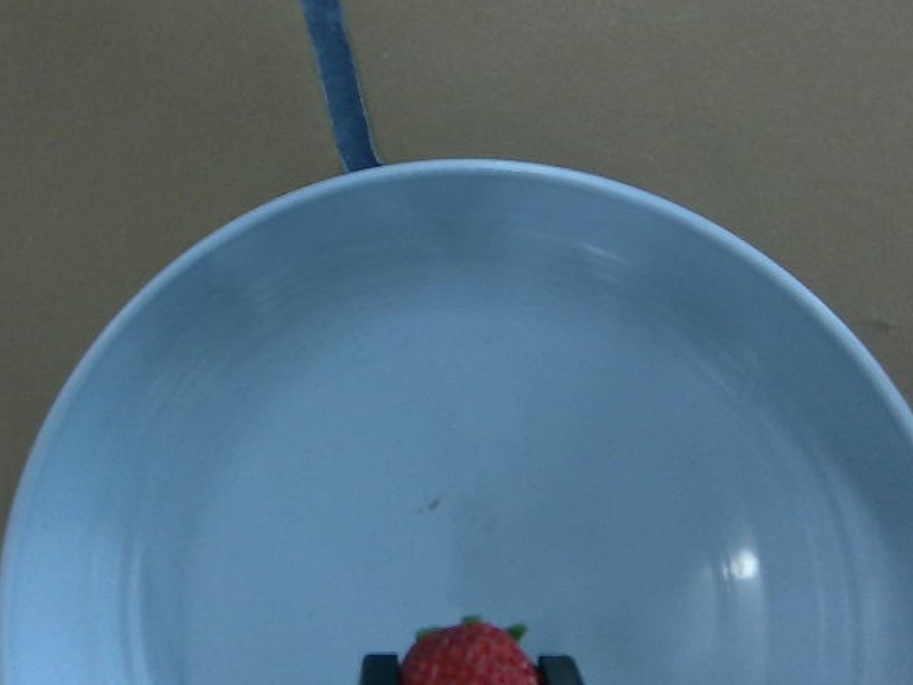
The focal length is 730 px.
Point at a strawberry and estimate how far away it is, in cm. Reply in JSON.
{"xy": [473, 652], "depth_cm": 13.2}
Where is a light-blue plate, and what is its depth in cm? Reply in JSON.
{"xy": [434, 391], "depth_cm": 17.1}
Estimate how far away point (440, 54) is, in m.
0.18
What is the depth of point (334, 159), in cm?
18.2
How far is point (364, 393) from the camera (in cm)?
17.3
